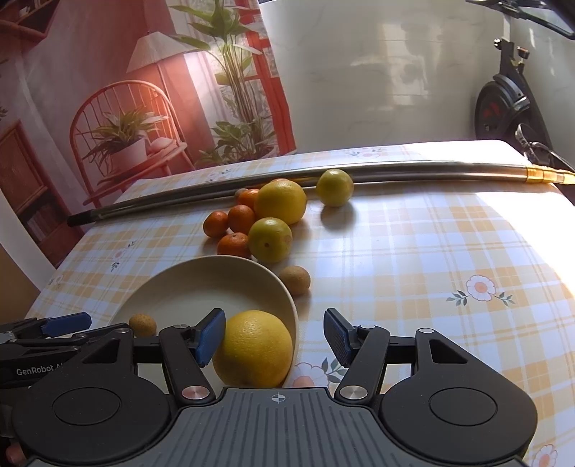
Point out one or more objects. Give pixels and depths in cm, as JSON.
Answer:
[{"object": "orange", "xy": [257, 348], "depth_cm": 13.3}]

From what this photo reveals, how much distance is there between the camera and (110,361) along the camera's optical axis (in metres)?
0.07

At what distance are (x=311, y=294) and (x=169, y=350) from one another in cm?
17.7

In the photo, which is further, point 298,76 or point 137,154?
point 298,76

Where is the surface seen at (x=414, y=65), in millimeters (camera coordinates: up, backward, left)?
(929, -967, -692)

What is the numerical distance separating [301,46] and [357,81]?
329 millimetres

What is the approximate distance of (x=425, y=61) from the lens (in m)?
0.93

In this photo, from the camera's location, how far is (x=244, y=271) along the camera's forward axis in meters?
0.25

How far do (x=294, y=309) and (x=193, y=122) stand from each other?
0.96 metres

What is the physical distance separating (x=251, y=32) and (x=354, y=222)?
103.7 cm

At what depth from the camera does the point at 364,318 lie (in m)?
0.21

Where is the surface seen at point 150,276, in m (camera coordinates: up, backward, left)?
(-0.032, -0.321, 0.162)

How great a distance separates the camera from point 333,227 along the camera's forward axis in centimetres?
30.2

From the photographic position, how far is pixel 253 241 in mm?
268

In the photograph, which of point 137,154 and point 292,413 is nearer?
point 292,413

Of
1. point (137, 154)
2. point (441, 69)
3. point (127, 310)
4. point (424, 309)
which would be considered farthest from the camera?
point (441, 69)

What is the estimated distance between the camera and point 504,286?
178 mm

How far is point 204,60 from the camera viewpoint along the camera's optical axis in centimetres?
80.7
